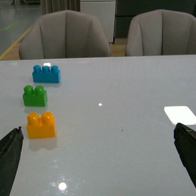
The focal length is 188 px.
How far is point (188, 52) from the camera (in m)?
1.009
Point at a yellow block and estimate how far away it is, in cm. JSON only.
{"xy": [41, 127], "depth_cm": 42.3}
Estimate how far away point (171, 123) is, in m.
0.470
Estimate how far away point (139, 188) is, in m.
0.336
